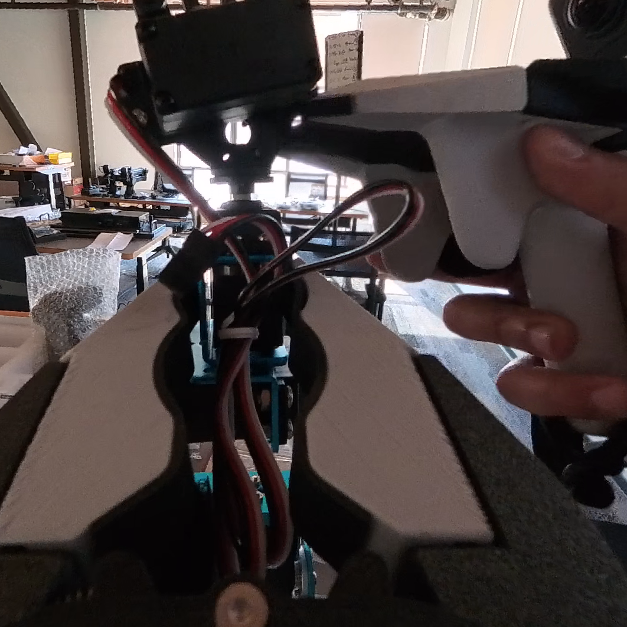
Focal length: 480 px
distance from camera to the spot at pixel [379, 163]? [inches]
7.1in
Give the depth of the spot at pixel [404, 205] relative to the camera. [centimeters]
17.4cm
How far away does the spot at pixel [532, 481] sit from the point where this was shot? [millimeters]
76mm
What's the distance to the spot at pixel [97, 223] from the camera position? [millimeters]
2865mm
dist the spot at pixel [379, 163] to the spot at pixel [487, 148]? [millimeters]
38mm
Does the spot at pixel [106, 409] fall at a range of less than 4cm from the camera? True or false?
false
